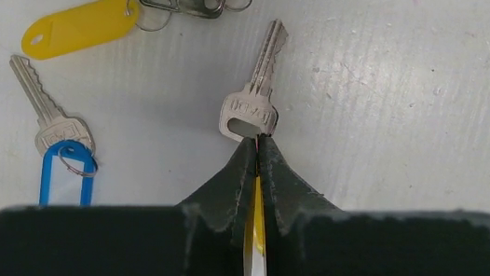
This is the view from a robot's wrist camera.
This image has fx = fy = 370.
### How long is the yellow tag at [90, 24], as best you can tell?
Roughly 0.049 metres

